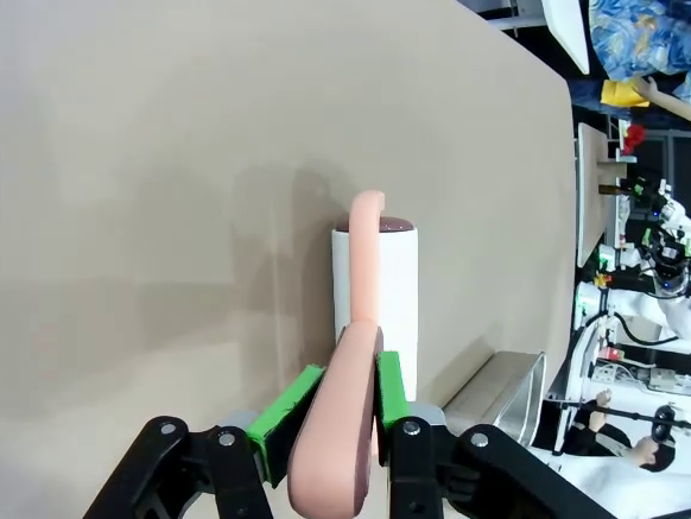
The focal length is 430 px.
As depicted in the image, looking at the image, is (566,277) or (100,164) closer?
(100,164)

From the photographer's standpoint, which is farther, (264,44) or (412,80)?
(412,80)

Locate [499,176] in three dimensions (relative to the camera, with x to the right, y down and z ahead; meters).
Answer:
(0.160, -0.086, 0.424)

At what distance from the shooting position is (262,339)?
198 mm

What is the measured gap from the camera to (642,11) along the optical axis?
1075 mm

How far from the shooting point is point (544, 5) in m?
0.71

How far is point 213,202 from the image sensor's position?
0.17 metres

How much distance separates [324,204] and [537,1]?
0.92m

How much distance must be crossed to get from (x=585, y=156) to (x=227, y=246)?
1.76 m

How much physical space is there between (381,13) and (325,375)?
228 millimetres

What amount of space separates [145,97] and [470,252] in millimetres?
304

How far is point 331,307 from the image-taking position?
23.6 centimetres

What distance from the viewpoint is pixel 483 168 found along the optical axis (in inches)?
15.25

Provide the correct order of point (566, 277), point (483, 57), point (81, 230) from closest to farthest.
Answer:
point (81, 230) → point (483, 57) → point (566, 277)

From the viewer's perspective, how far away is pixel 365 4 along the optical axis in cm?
23.4

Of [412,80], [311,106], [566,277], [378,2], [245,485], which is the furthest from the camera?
[566,277]

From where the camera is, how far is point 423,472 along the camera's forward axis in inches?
3.45

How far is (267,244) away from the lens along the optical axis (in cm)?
19.6

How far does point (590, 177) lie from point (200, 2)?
1.91m

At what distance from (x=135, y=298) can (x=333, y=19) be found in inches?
6.98

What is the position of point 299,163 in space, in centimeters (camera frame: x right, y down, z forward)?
(-2.2, -4.7, 20.8)

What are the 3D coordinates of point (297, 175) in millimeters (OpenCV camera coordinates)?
(-23, -41, 207)

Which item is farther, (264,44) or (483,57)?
(483,57)
